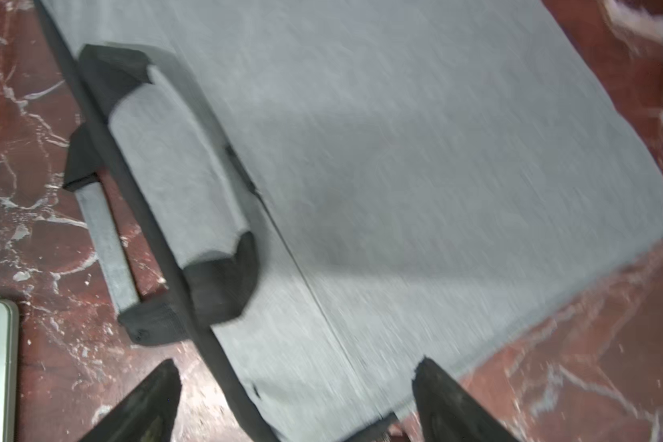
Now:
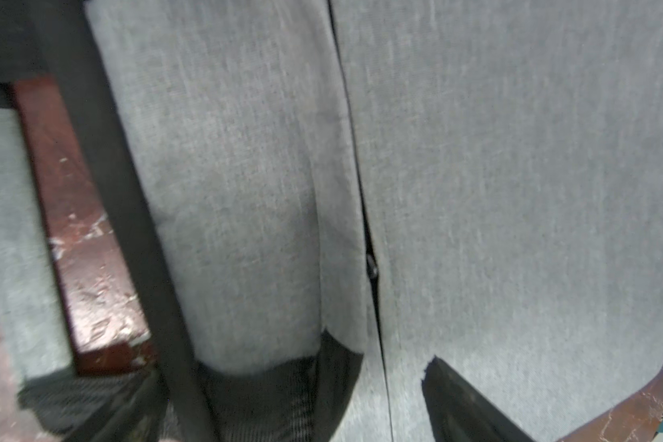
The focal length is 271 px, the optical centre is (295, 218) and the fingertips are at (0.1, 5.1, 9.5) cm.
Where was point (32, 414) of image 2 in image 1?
[124, 328]
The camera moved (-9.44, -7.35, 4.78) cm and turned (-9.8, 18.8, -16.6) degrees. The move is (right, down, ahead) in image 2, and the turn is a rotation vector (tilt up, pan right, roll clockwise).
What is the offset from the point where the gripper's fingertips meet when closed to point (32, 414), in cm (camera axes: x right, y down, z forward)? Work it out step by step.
In image 1: (124, 328)
Lens distortion: small
Without the rotation = (124, 328) rotated by (9.8, -18.8, 16.6) degrees = (-55, 223)
Shift in y = 223 − 414 = -191 px
Pixels from centre = 223 − 218 = 5 px
Depth = (focal length × move down − pixels from centre × move ahead) ÷ shift = (271 × (-7.35) − 5 × 4.78) ÷ (-191) = (-1991.85 − 23.9) ÷ (-191) = -2015.75 ÷ (-191) = 10.6 cm
Right of the camera ≈ -10.3 cm
Down from the camera ≈ 7.2 cm
From the fingertips = (right, down, depth) − fingertips = (-10.3, 7.2, 10.6) − (0.1, 5.1, 9.5) = (-10.4, 2.1, 1.1) cm
Would the fingertips close on that exact spot? no
